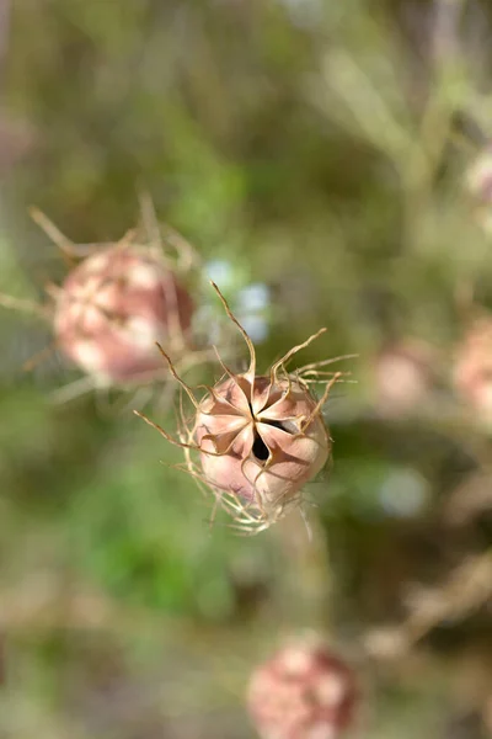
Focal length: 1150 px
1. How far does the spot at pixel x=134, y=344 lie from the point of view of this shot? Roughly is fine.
Around 25 cm.
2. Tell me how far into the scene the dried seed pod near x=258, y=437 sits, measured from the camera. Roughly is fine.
About 19 cm.
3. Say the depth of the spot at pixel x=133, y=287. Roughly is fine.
Estimated at 25 cm.
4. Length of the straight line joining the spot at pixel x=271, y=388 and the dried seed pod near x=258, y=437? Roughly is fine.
Approximately 1 cm.
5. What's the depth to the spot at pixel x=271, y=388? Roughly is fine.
It's about 20 cm away.
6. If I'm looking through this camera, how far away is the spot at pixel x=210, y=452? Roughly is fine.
Estimated at 19 cm.
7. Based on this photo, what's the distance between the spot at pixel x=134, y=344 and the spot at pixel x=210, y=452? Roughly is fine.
Looks like 6 cm.
